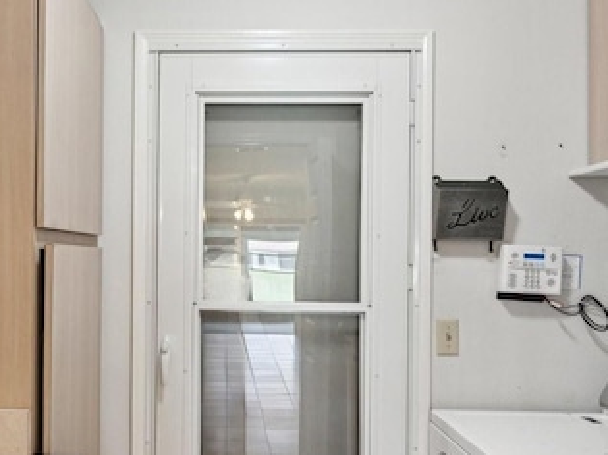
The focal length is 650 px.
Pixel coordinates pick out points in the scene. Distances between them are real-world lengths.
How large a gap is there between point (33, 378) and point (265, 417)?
90 centimetres

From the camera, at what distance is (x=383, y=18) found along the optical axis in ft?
7.28

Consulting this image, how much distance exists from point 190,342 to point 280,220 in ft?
1.68

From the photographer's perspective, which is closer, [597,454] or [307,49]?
[597,454]

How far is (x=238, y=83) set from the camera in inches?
85.0

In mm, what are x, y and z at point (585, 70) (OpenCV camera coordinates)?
(901, -510, 2276)

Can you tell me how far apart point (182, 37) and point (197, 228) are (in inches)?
25.1

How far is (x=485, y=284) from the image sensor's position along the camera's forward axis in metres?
2.22

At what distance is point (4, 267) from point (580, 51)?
1914 mm

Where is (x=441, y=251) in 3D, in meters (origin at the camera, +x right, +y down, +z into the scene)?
(0.44, 0.08, 2.21)

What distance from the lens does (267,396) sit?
2184mm

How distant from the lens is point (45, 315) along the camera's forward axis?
5.03ft

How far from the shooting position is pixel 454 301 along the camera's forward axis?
220 centimetres

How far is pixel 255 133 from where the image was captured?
2.21 meters

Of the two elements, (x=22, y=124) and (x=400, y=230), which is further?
(x=400, y=230)

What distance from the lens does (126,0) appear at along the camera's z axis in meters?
2.14

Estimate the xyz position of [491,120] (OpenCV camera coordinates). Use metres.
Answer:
(0.60, -0.35, 2.25)

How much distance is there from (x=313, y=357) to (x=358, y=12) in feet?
3.81

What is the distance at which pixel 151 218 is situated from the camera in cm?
211

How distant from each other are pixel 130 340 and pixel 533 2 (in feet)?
5.68

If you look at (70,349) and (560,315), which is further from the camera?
(560,315)
